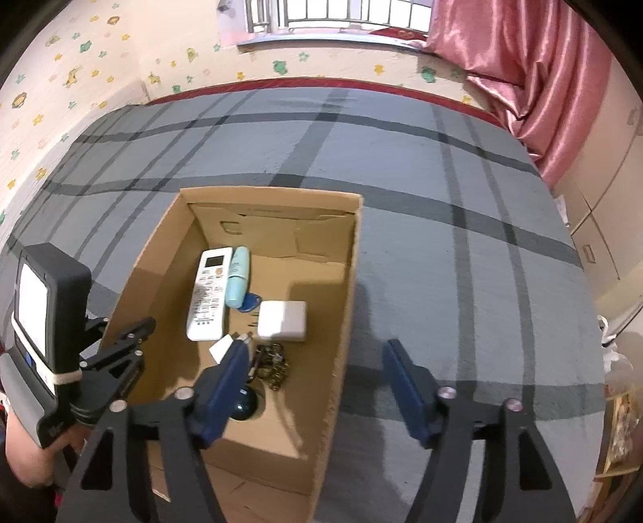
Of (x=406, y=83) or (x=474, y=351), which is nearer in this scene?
(x=474, y=351)

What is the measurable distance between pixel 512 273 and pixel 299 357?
1.149ft

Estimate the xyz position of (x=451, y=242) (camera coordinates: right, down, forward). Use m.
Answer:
(0.206, -0.057, 0.339)

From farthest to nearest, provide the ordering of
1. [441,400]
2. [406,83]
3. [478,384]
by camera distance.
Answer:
[406,83] → [478,384] → [441,400]

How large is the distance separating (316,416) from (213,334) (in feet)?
0.469

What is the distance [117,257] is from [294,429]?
0.417m

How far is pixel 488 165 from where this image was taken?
45.8 cm

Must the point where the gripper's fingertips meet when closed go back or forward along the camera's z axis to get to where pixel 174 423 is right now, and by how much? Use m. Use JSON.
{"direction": "back", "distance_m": 0.071}

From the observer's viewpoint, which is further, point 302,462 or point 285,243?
point 285,243

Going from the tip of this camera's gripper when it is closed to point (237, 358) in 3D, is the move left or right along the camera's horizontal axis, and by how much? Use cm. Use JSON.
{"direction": "left", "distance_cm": 3.4}

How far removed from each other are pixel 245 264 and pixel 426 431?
282mm

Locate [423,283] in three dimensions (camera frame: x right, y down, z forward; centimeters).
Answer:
(14.0, 0.5, 30.4)

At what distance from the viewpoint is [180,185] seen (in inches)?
17.50

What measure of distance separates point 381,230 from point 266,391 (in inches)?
10.45

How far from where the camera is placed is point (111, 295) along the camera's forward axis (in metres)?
0.308

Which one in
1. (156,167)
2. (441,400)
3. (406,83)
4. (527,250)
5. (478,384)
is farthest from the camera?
(406,83)

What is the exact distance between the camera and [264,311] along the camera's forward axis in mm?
262

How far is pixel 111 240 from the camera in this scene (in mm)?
370

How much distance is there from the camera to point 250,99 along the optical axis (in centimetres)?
63.5

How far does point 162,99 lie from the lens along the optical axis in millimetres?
1004

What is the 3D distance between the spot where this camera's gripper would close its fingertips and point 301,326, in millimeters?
125

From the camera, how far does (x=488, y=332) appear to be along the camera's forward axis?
26.3cm

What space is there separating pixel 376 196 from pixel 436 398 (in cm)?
37.1

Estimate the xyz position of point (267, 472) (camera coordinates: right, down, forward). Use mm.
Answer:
(-52, 203, 198)

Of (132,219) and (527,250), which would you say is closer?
(527,250)

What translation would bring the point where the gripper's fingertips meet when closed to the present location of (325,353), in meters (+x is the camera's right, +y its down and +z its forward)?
(0.008, 0.045, 0.135)

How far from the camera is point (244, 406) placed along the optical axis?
201 mm
